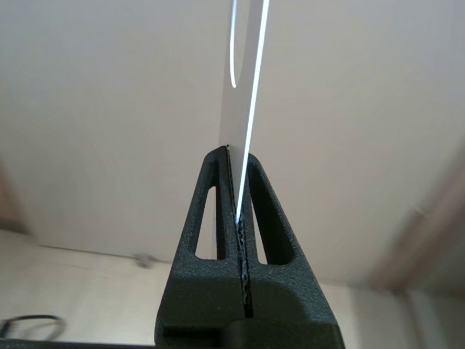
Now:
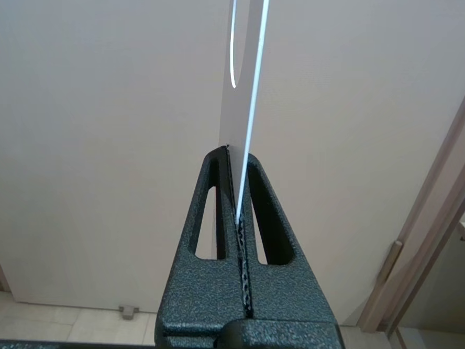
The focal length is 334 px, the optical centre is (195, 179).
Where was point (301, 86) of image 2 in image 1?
[338, 42]
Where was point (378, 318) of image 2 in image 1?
[389, 279]
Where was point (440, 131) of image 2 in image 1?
out of view
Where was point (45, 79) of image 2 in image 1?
[56, 27]
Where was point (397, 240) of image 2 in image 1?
[417, 208]
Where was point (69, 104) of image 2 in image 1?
[82, 54]
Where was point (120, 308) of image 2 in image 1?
[136, 257]
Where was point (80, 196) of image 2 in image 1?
[96, 150]
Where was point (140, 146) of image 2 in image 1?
[157, 102]
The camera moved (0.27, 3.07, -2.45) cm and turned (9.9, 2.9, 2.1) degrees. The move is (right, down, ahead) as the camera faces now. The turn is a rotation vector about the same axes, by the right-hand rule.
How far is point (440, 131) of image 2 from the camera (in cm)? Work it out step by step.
Same point in image 1: out of view, so can't triangulate
Depth: about 54.1 cm
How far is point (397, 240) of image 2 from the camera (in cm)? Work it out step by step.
Same point in image 1: (417, 208)
Lens distortion: small
Without the rotation = (417, 208) rotated by (-9.9, -2.9, -2.1) degrees = (401, 258)
Disparity in y = 258 - 240 = 18 px
Pixels from centre = 258 - 179 = 79 px
Depth = (focal length * move down - pixels from centre * move ahead) / disparity = (334 * 3.07 - 79 * (-2.45)) / 18 = (1025.38 - (-193.55)) / 18 = 1218.93 / 18 = 67.7 cm
